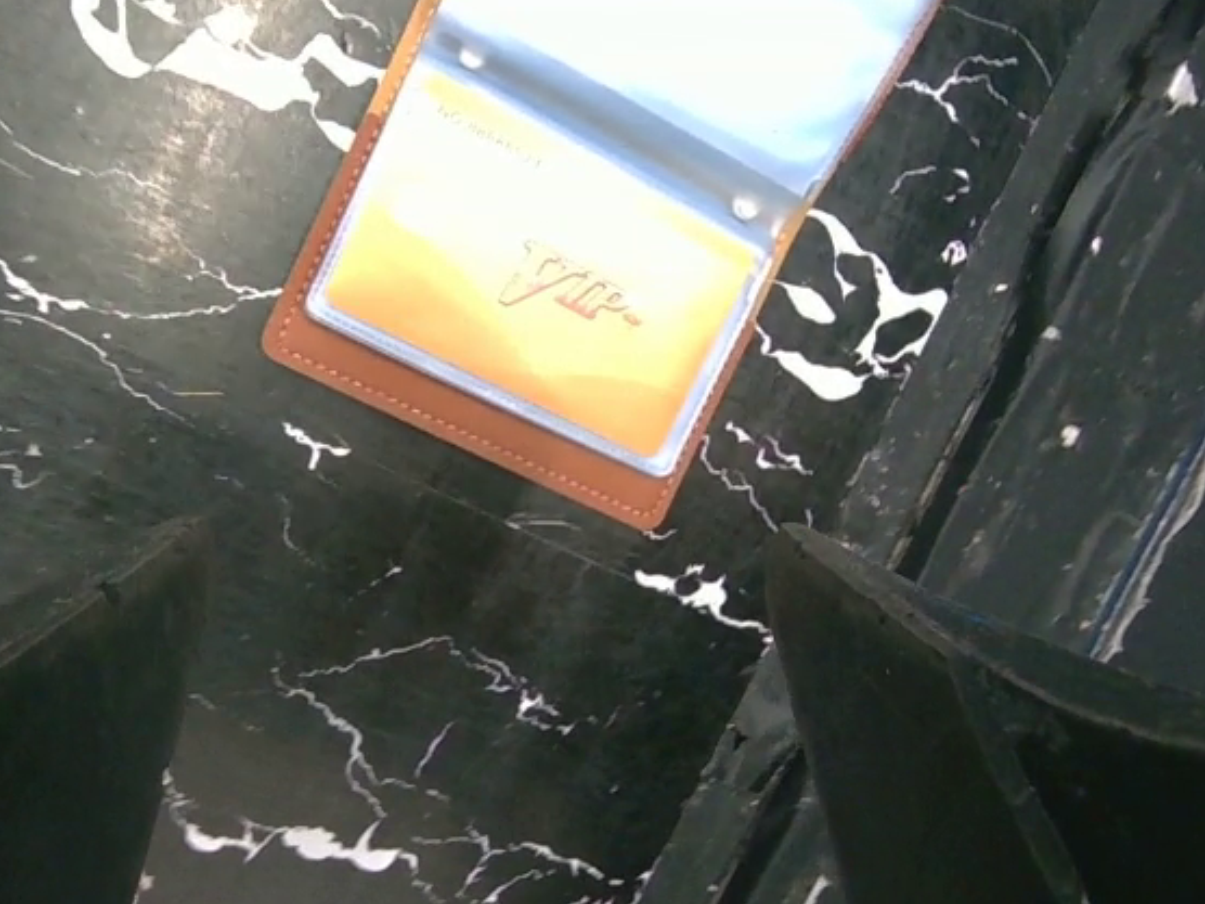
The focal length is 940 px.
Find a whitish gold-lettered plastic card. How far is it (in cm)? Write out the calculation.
Position in the image: (653, 53)
Endpoints: (407, 32), (801, 224)
Size in the image = √((801 - 407)² + (224 - 32)²) = 438 px
True size ≈ 9.9 cm
Depth = focal length × true size / size in the image = 940 × 9.9 / 438 = 21.2 cm
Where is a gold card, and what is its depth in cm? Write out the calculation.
Position in the image: (525, 265)
Endpoints: (363, 183), (722, 362)
Size in the image = √((722 - 363)² + (362 - 183)²) = 401 px
True size ≈ 9.2 cm
Depth = focal length × true size / size in the image = 940 × 9.2 / 401 = 21.6 cm
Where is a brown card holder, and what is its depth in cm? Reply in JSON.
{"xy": [551, 460], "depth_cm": 22.0}
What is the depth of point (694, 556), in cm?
24.2
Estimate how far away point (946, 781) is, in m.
0.09
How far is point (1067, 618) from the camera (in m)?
0.27
